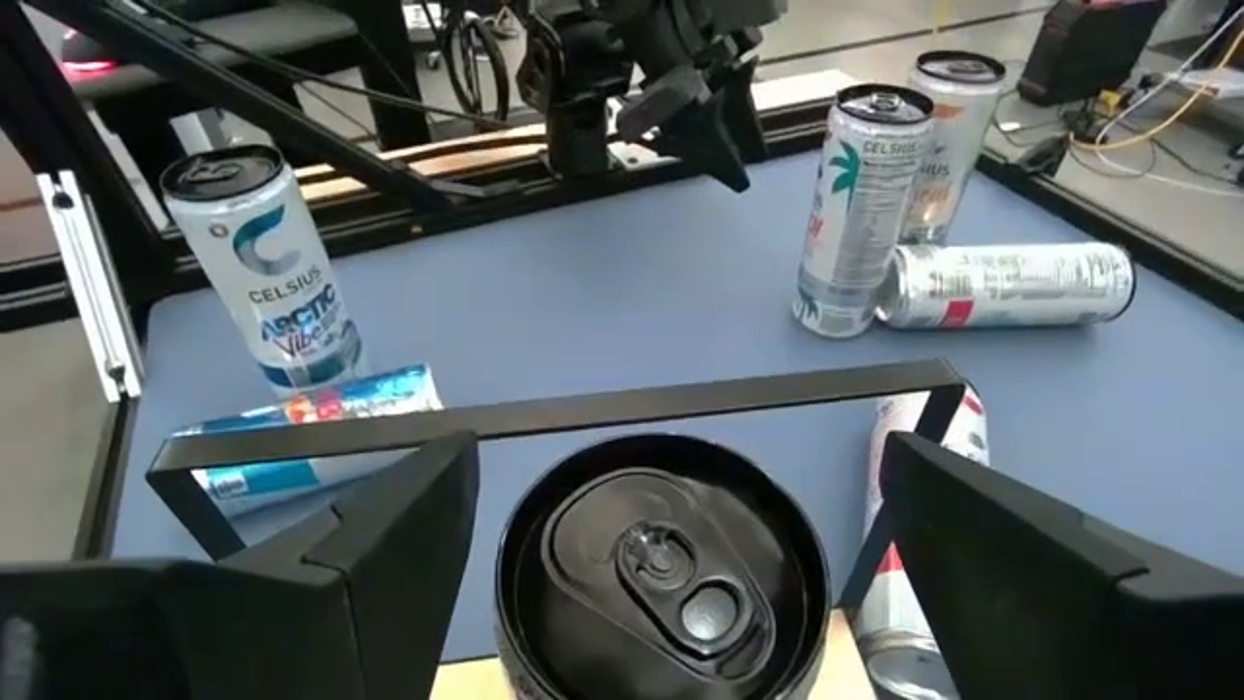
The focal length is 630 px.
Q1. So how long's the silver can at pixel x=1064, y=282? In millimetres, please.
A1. 160

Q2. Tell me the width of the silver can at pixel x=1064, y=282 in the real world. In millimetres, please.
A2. 53

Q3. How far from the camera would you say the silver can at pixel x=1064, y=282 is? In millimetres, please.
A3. 405

